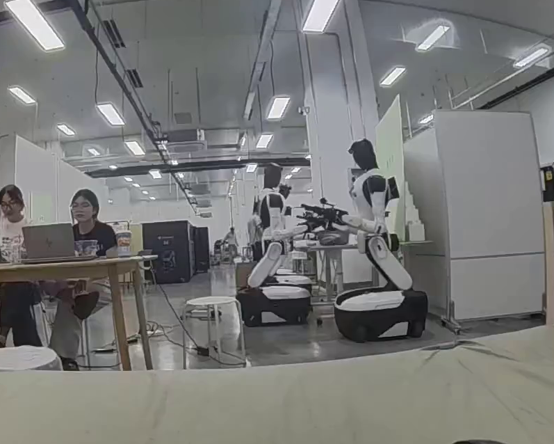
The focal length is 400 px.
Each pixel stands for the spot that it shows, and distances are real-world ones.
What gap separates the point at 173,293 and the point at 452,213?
5.012m

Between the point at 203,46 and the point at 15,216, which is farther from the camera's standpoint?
the point at 203,46

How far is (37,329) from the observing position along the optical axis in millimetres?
2183

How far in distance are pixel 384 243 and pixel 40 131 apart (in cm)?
816.6

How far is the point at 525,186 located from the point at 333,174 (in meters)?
3.319

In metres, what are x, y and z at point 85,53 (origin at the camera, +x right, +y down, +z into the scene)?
(-3.653, -3.416, 6.785)

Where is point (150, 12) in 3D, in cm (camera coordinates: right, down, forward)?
(-211.9, -378.4, 620.0)

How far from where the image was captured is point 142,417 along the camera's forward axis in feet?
1.988

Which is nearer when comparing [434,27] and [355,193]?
[355,193]

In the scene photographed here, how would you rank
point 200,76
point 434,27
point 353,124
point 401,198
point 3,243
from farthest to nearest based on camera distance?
point 200,76
point 434,27
point 353,124
point 401,198
point 3,243

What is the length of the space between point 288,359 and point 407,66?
7515mm

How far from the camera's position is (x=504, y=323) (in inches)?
116.00

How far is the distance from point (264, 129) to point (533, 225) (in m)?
6.720

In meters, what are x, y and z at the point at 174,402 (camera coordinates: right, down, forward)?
(-0.191, 0.347, 0.688)

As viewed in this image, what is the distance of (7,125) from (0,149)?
196.7 centimetres

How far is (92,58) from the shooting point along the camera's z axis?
6.953m

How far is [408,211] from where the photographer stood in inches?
142.54

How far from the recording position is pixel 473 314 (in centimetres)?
297.0

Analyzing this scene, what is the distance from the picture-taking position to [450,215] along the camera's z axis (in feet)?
9.930

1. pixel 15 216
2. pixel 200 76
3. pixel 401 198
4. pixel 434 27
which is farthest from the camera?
pixel 200 76

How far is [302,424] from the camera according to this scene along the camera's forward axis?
0.590 metres

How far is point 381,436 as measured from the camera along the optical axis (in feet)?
1.719

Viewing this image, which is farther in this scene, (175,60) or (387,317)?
(175,60)
